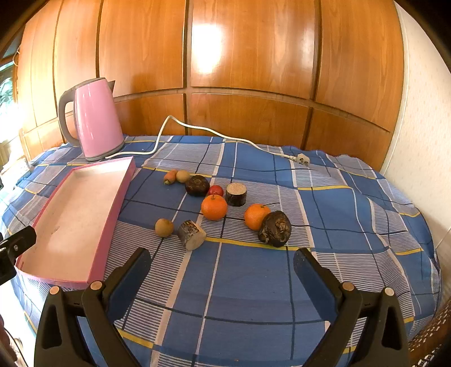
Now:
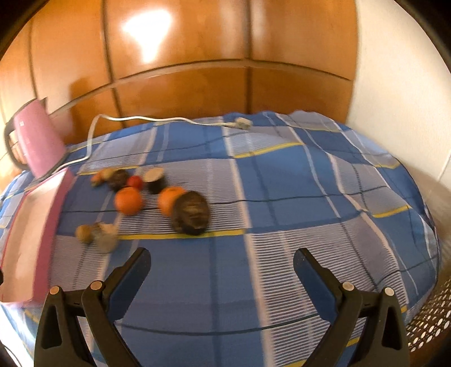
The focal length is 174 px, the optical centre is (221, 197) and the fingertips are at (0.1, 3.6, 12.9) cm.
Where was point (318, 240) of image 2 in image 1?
[357, 263]
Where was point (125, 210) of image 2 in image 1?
[211, 214]
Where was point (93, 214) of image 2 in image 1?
[167, 210]
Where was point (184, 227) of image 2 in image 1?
[270, 239]
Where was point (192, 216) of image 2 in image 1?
[281, 231]
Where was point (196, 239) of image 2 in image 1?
[275, 250]
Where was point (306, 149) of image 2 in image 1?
[353, 193]
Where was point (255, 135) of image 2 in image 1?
[314, 172]
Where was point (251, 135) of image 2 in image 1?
[311, 172]
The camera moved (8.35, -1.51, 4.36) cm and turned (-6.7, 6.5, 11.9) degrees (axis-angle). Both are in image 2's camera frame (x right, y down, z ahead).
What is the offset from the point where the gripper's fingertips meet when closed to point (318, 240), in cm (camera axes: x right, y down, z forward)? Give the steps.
In image 1: (357, 263)
Lens distortion: too large to triangulate
Estimated depth ≈ 17.2 cm
Right of the camera ≈ 11.1 cm
Down from the camera ≈ 4.9 cm
Offset = (right, down, depth) - fingertips = (11.1, 4.9, 17.2) - (0.1, 3.6, 12.9) = (11.0, 1.3, 4.3) cm
Between the fingers? no
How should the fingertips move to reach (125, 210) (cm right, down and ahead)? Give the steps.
In image 1: (211, 214)
Lens distortion: too large to triangulate
Estimated depth ≈ 19.4 cm
Right of the camera ≈ -12.1 cm
Down from the camera ≈ 1.6 cm
Offset = (right, down, depth) - fingertips = (-12.1, 1.6, 19.4) - (0.1, 3.6, 12.9) = (-12.2, -2.0, 6.5) cm
Between the fingers? no
